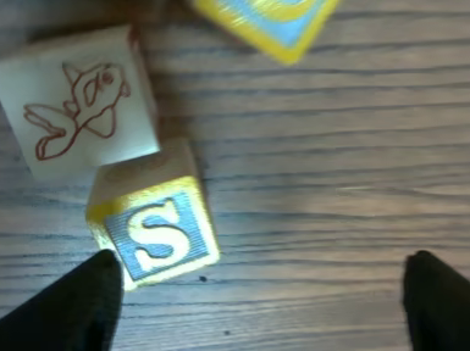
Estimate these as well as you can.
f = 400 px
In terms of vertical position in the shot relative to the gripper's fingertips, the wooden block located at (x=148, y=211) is further up.
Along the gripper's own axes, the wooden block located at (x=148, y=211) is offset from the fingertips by 2.8cm left, 0.8cm up and 1.3cm forward.
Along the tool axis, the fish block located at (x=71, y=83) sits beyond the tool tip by 1.3cm.
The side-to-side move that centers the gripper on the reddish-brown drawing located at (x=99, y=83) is 3.5cm left.
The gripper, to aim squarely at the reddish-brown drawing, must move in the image up.
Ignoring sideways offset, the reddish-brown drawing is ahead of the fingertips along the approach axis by 1.4cm.
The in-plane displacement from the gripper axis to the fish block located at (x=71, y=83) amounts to 4.1cm left and 4.3cm up.
